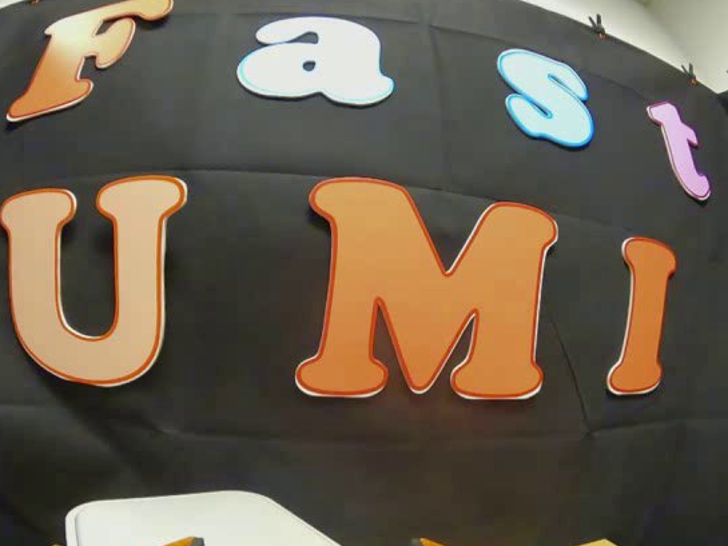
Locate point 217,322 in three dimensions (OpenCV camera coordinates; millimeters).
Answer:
(-185, 68, 514)

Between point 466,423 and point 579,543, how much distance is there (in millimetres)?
481

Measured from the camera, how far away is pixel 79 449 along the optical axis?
484 mm

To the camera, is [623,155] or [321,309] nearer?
[321,309]

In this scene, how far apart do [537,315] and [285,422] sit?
40.1cm

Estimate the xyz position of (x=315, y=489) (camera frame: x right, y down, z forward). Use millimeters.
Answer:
(-61, 346, 532)

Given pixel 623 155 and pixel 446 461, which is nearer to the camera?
pixel 446 461

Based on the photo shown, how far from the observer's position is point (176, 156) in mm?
532

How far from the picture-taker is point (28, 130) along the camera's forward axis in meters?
0.486

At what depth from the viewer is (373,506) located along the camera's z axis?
550 millimetres

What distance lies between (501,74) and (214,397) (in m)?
0.726

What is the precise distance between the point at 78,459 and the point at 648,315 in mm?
992

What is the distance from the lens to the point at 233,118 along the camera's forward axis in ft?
1.827

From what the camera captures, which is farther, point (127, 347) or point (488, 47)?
point (488, 47)

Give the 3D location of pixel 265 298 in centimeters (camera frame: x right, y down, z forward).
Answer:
(-12.5, 3.5, 53.1)

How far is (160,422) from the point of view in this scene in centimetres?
50.0

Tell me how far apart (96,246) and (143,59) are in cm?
35.9

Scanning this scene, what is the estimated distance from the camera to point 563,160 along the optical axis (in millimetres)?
633

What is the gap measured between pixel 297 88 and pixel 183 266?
0.341m

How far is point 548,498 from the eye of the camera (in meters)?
0.612

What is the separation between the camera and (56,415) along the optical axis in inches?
18.80
